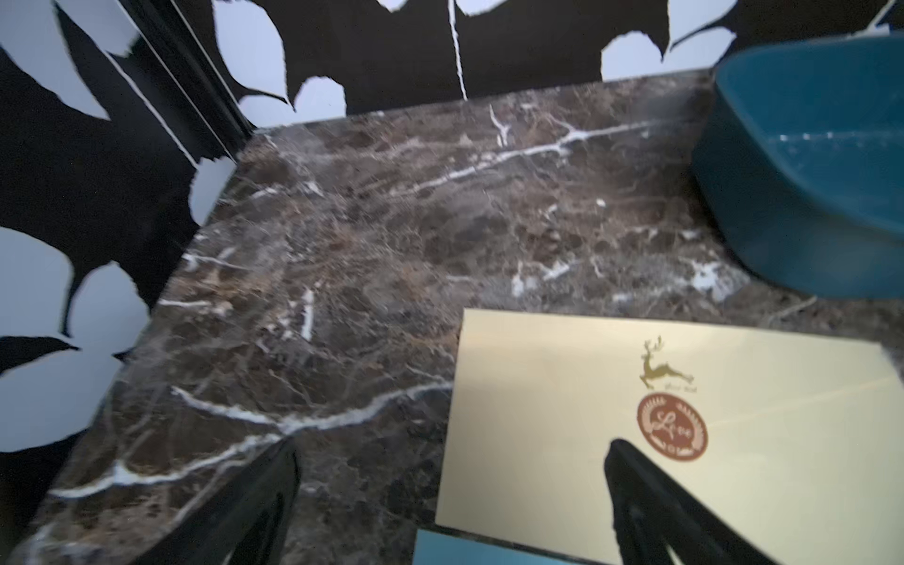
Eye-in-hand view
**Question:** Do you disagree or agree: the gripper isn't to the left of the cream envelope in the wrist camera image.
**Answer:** disagree

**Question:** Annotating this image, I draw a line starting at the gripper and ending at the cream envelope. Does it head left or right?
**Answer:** right

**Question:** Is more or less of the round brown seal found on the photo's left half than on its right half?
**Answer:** less

